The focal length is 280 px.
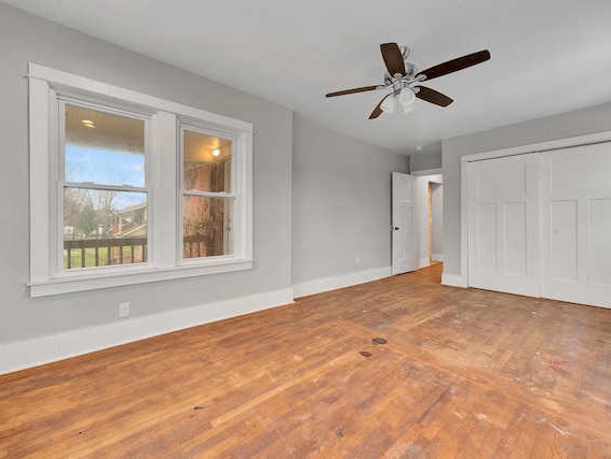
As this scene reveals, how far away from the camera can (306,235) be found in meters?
4.19

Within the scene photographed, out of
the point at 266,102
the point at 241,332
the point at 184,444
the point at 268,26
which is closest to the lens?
the point at 184,444

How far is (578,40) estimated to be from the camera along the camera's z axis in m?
2.12

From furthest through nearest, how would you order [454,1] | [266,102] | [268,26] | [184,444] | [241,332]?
[266,102], [241,332], [268,26], [454,1], [184,444]

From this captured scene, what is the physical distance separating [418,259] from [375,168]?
2.42m

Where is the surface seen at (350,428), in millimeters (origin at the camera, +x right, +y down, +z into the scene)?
(241, 1041, 1446)

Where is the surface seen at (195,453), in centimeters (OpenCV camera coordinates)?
(-51, 104, 133)

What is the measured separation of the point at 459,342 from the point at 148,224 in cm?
308

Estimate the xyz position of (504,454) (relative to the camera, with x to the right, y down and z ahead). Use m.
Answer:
(0.92, 1.04, 1.24)

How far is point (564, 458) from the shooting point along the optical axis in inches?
47.4

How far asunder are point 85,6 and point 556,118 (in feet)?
17.0

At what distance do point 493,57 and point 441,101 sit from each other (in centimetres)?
62

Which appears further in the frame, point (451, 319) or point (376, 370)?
point (451, 319)

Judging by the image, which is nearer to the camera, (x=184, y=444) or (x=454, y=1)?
(x=184, y=444)

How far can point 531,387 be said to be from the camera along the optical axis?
1.74 m

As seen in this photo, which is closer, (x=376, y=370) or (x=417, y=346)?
(x=376, y=370)

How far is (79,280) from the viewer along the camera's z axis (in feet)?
7.68

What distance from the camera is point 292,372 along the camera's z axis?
2.00 meters

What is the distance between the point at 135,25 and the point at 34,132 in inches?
43.8

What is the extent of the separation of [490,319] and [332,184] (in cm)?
282

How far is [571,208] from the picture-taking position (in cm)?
351

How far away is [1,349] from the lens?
6.84 ft

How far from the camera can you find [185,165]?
9.79ft
